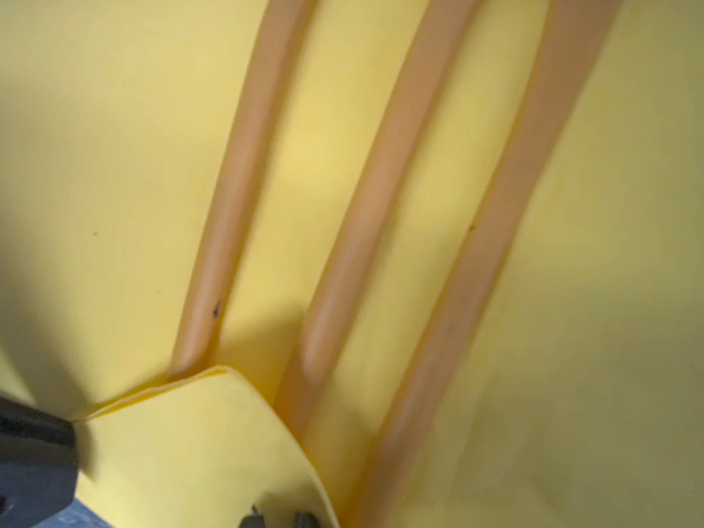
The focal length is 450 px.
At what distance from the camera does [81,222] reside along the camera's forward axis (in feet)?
0.339

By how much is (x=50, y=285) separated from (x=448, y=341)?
0.100 m

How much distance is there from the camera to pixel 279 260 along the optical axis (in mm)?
96

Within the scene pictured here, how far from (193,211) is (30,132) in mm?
51

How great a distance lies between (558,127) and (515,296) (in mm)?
28

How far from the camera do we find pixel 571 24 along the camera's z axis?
0.084m

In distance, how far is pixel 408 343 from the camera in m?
0.093

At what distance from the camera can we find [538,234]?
8.8cm

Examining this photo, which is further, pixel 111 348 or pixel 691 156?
pixel 111 348

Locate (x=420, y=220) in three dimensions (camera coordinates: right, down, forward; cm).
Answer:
(1.2, -0.8, 9.1)

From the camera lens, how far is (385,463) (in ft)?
0.312

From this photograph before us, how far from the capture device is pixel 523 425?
3.59 inches

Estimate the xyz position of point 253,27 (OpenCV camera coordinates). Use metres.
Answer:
(-0.021, -0.046, 0.092)

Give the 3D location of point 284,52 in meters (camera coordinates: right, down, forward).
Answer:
(-0.014, -0.040, 0.090)

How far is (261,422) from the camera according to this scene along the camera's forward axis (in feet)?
0.306

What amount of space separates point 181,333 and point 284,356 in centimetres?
2.5

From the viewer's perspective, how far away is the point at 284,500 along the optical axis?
94mm

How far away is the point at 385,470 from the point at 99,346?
7.6 centimetres

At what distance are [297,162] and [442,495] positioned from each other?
0.234ft
